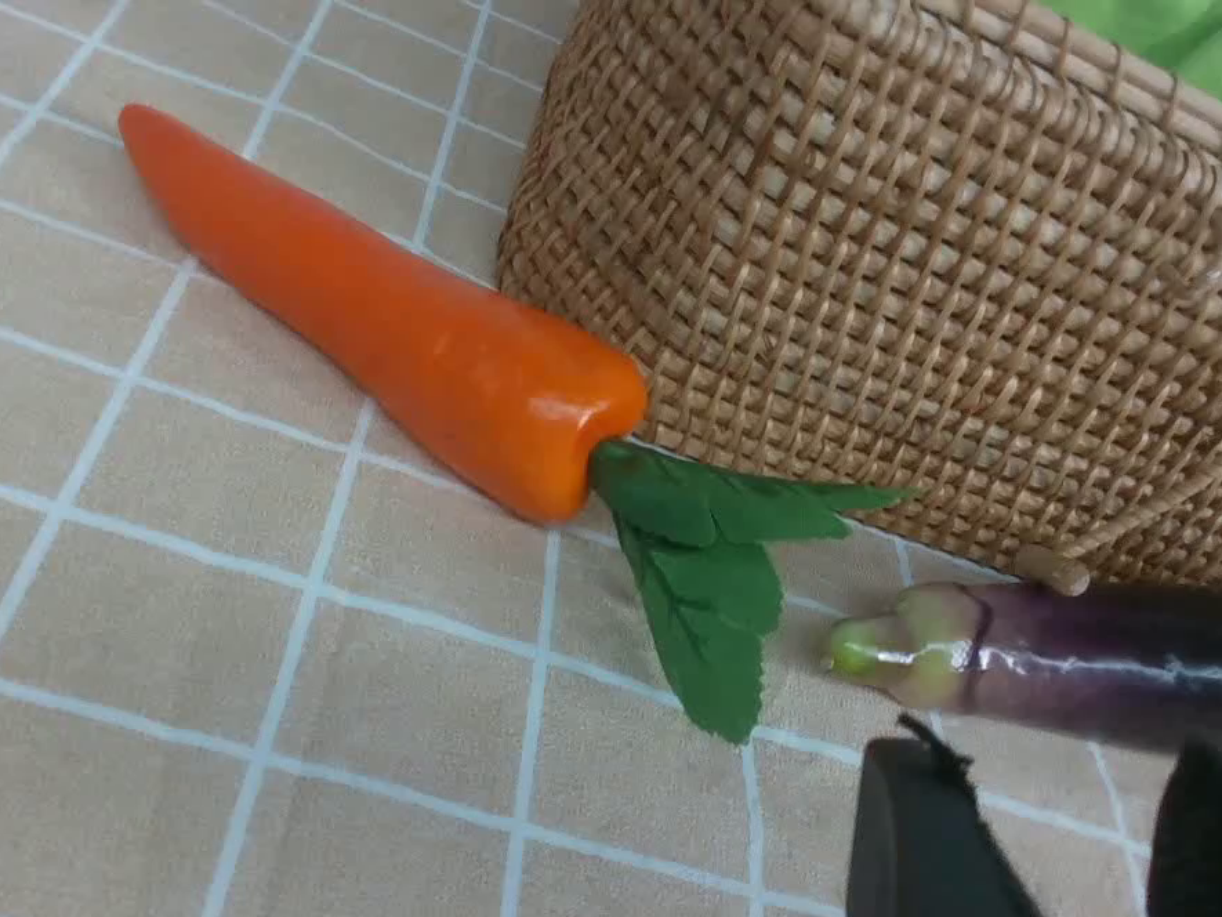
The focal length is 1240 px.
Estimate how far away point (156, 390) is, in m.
0.276
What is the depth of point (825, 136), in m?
0.254
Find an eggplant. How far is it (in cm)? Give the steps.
Location: (1174, 663)
Endpoints: (1123, 746), (1138, 585)
Apparent span = √((1138 - 1123)² + (746 - 585)²) = 162 px
True span ≈ 3.9 cm
Depth = focal length × true span / apparent span = 1240 × 3.9 / 162 = 29.9 cm
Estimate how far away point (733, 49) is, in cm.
25.8
